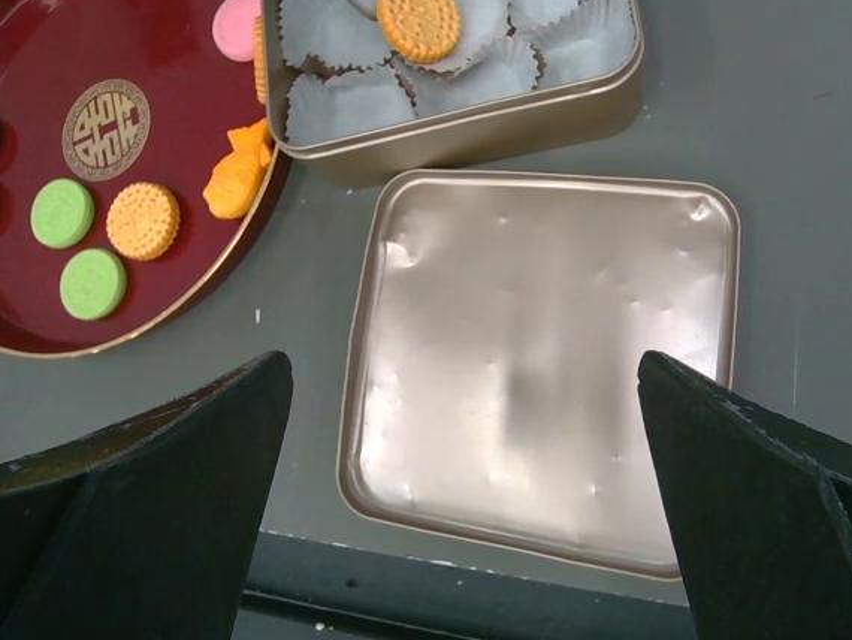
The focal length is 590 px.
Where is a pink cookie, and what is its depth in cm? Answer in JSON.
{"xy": [236, 12], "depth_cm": 36.4}
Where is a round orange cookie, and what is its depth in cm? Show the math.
Location: (144, 213)
Endpoints: (142, 183), (142, 260)
Span in pixels = 260 - 183 = 77 px
Physical span ≈ 4.9 cm
Distance = focal length × physical span / span in pixels = 590 × 4.9 / 77 = 37.5 cm
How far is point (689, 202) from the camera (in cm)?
29.2
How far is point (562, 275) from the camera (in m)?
0.30
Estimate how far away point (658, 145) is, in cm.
30.1
